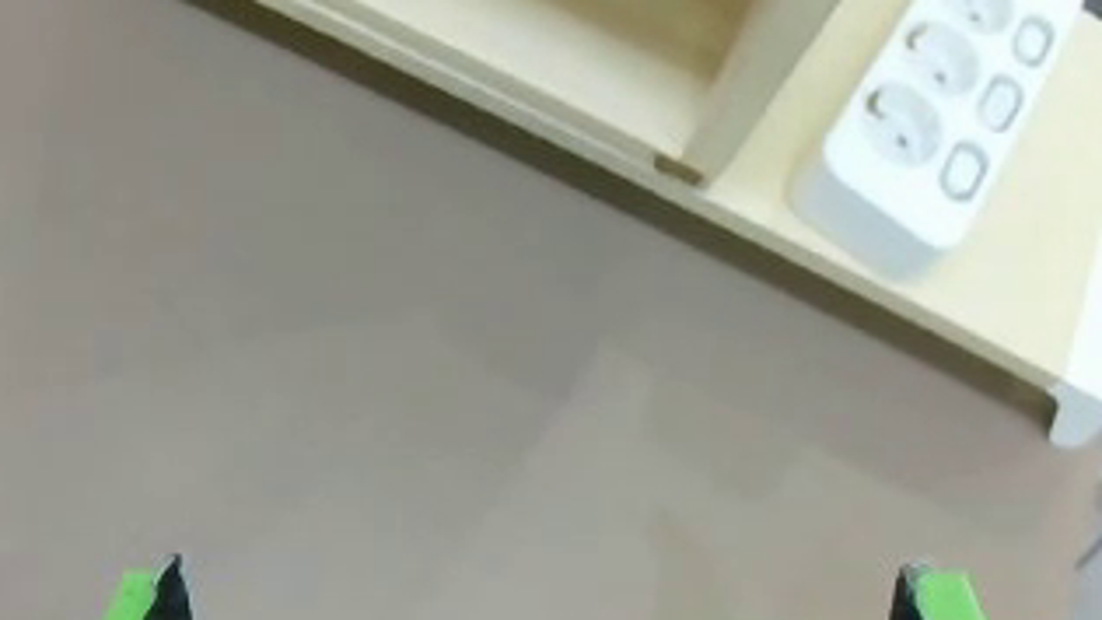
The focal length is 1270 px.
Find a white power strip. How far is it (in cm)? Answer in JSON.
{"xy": [911, 162], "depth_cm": 49.4}
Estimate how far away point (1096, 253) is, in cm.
53.5
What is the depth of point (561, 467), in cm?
52.4
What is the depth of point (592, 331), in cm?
54.8
